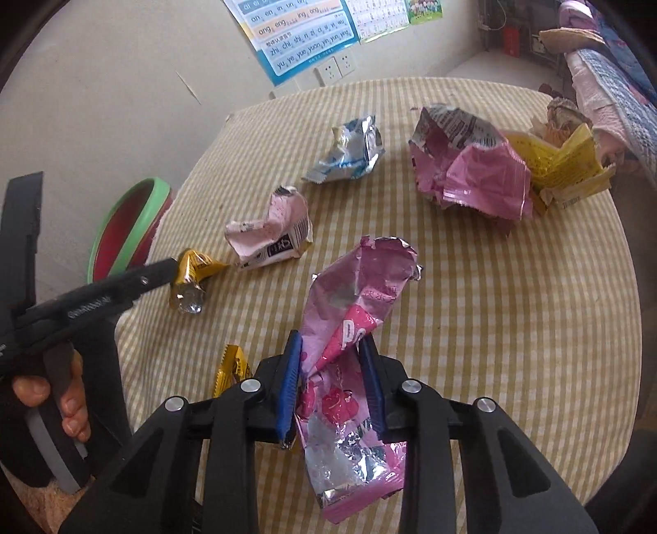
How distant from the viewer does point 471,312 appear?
13.6 centimetres

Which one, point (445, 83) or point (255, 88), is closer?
point (445, 83)

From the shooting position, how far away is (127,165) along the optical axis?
1.278ft

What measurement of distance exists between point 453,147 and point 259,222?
0.153 meters

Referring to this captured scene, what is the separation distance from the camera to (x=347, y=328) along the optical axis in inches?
4.23

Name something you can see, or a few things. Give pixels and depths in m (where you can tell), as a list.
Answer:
- gold-yellow wrapper [193,279]: 0.185 m
- pale pink wrapper [271,230]: 0.176 m
- crumpled pink foil wrapper [361,284]: 0.117 m
- small gold wrapper [232,370]: 0.152 m
- big pink bag [472,169]: 0.122 m
- yellow carton [567,164]

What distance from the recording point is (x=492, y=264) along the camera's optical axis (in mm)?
142

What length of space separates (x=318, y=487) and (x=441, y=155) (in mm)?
228

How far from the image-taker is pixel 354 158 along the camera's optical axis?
180 millimetres

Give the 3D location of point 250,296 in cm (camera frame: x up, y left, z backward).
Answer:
(-1.5, 6.2, -19.3)

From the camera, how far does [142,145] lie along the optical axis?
39.3 centimetres

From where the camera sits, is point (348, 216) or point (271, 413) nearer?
point (271, 413)

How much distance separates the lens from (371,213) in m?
0.189

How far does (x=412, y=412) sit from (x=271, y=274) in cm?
15.2

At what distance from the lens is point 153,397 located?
183mm

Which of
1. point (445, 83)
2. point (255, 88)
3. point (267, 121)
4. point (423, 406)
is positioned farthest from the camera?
point (255, 88)

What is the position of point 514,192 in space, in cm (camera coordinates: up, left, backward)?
(5.1, -11.1, -11.4)

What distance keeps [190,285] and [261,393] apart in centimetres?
14.3
